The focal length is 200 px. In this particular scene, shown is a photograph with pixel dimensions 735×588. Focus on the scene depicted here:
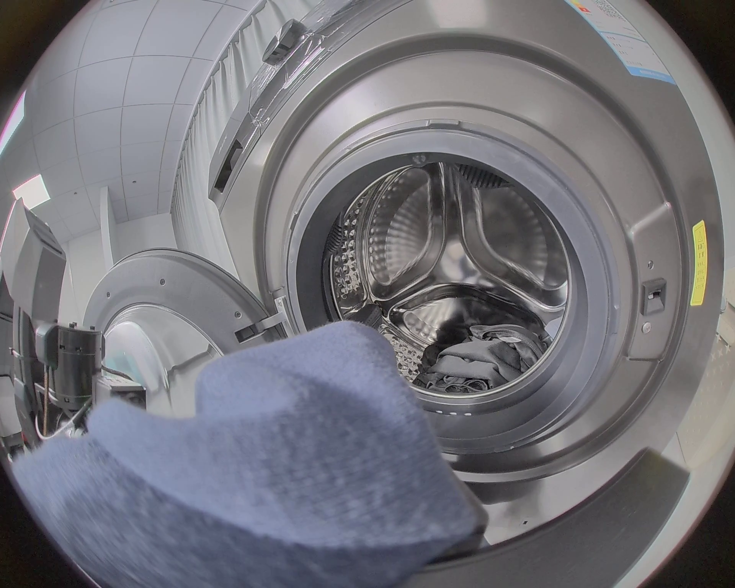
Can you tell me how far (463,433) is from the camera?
191 mm

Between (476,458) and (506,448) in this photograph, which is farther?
(476,458)

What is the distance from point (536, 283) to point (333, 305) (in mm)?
397

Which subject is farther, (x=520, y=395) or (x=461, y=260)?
(x=461, y=260)

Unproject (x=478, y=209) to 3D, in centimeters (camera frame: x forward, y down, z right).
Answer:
(34.1, -16.4, 21.7)

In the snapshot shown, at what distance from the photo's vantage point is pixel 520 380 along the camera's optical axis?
19.2cm

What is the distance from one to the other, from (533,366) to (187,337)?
458 millimetres

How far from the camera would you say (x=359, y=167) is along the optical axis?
0.14 meters

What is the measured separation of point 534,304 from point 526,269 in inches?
3.01

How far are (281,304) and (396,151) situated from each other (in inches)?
9.78

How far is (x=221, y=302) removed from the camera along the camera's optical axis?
0.24 metres

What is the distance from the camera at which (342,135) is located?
0.15 m

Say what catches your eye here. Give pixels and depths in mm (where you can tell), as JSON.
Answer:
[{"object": "drum", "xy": [460, 253], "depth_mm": 381}, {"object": "blue cloth", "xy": [253, 474]}]

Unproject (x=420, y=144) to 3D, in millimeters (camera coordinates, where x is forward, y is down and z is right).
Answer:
(114, -102, 36)

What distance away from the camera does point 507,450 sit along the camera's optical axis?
147 millimetres

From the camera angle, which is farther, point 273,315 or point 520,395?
point 273,315

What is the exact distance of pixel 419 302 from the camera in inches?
19.25

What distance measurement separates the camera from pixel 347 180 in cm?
15.8
